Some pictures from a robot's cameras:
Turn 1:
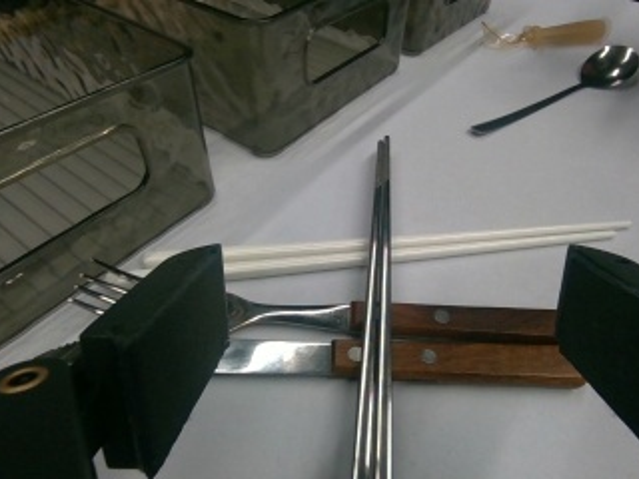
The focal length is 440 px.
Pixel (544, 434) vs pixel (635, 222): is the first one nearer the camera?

Yes.

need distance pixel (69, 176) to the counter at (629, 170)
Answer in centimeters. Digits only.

32.7

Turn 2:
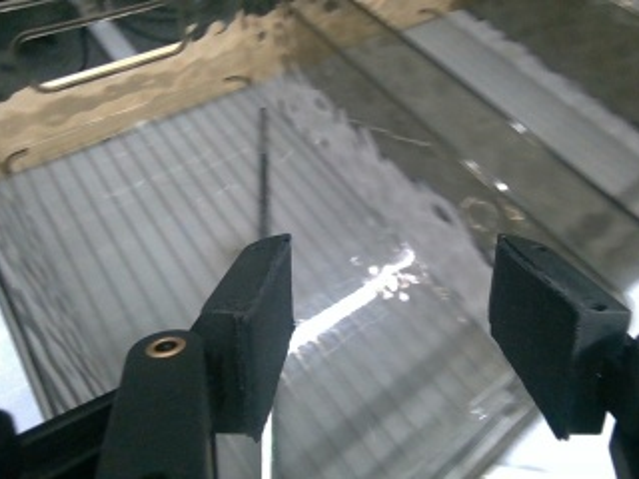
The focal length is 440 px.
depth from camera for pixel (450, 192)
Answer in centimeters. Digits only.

18.0

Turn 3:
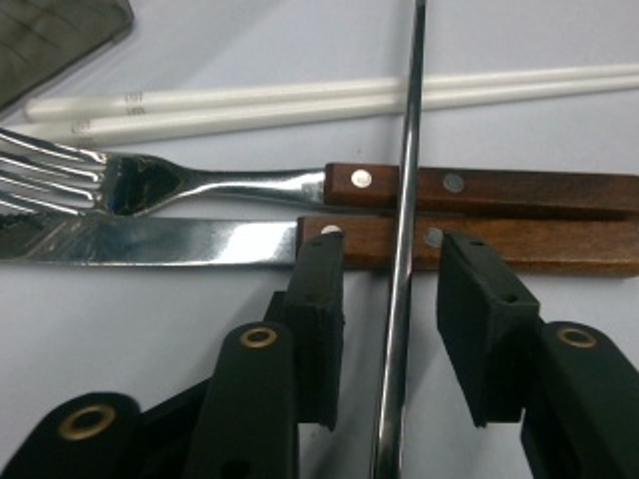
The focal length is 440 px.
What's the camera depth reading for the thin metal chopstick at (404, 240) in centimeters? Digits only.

11.6

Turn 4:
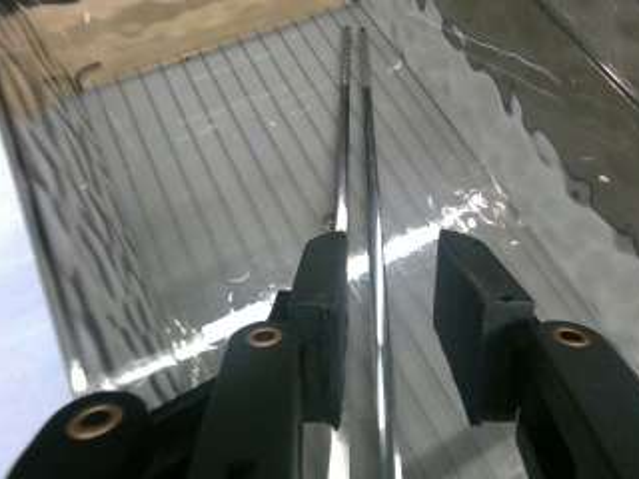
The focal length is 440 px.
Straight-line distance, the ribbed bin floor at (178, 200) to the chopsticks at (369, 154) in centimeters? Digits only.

8.5

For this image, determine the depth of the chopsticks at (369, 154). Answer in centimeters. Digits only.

19.5

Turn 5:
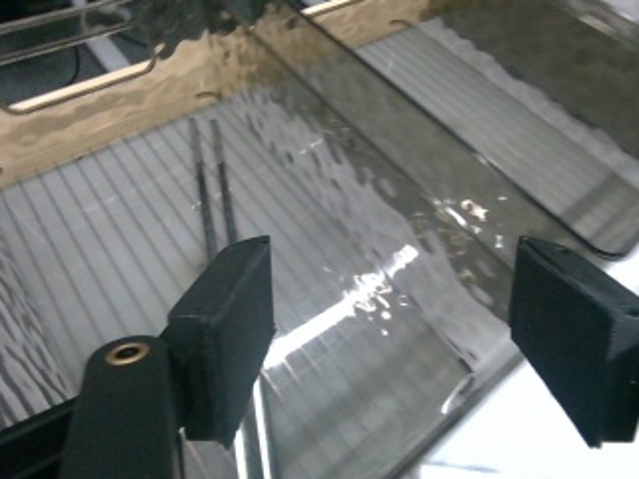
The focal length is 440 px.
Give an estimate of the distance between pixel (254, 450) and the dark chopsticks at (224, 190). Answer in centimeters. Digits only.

14.4

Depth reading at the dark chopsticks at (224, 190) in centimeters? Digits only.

26.2

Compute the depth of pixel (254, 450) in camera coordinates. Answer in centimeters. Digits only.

18.7

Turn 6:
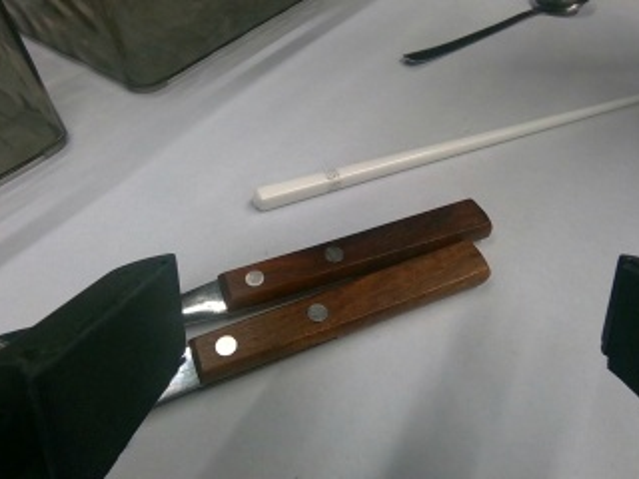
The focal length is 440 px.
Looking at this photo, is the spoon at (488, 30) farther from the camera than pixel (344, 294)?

Yes.

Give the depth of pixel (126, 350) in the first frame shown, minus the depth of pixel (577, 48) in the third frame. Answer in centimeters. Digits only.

-10.2

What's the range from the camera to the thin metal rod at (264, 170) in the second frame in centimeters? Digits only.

25.4

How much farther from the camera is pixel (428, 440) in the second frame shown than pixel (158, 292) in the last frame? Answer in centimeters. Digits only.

9.8

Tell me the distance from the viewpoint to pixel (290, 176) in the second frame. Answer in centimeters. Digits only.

25.2

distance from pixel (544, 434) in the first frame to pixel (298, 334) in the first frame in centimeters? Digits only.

10.1

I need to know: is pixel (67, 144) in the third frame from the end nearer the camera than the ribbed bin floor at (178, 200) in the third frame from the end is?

Yes.

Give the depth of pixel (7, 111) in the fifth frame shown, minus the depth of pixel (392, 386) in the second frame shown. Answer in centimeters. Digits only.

5.5

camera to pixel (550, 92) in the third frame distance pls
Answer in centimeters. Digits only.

15.5

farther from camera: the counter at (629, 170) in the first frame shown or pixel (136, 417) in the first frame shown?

counter at (629, 170) in the first frame shown

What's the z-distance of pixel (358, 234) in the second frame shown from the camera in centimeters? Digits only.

23.3

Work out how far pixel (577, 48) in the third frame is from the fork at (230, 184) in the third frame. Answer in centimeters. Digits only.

14.9

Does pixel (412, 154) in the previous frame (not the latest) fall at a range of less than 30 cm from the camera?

Yes.

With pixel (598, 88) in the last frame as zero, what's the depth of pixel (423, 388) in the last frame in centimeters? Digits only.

-10.8

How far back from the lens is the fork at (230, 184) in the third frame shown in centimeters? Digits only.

13.2

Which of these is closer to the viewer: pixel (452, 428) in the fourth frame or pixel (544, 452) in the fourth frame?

pixel (544, 452) in the fourth frame

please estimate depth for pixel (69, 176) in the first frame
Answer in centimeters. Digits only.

23.5

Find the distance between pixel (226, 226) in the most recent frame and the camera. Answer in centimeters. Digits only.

16.3

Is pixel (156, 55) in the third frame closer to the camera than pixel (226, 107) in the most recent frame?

Yes.

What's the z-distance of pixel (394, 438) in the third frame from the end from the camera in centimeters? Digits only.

14.9

